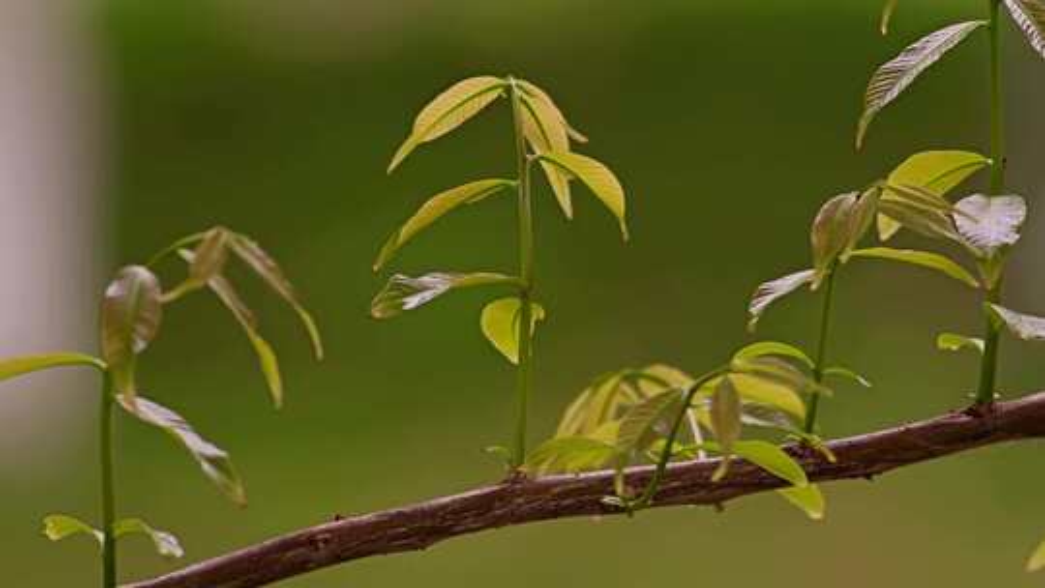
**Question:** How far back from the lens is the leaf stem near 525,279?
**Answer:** It's 76.8 cm away.

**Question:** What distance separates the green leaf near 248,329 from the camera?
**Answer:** Around 65.5 cm.

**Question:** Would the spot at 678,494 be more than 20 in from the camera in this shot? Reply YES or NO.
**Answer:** YES.

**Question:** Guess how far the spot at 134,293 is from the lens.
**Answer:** Approximately 65.6 cm.

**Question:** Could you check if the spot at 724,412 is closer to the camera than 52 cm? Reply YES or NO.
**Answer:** NO.

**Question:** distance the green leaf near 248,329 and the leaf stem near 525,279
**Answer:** Around 13.5 cm.

